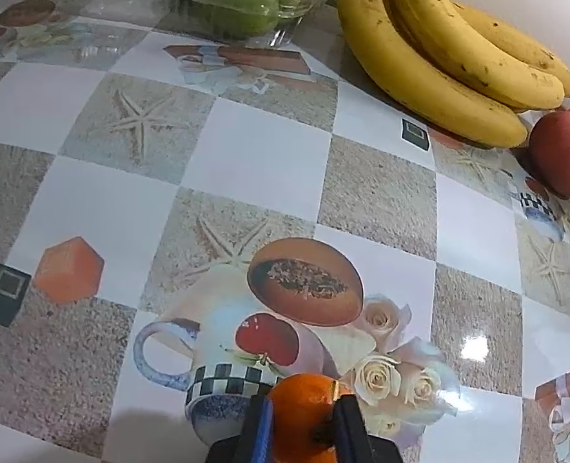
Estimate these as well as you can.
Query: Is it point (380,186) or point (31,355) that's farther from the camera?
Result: point (380,186)
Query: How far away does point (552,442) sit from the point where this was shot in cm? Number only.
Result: 16.8
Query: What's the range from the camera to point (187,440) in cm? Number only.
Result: 13.2
